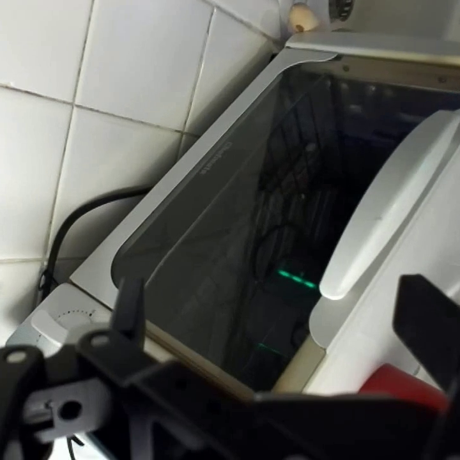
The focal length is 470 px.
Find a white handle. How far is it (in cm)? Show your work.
Location: (395, 190)
Edges: (367, 190), (407, 216)
Span in pixels = sqrt((407 - 367)**2 + (216 - 190)**2) = 48 px
True span ~ 2.5 cm
Depth = focal length * true span / span in pixels = 470 * 2.5 / 48 = 24.5 cm
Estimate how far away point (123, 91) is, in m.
0.337
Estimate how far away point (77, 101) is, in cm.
31.4
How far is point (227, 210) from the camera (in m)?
0.420
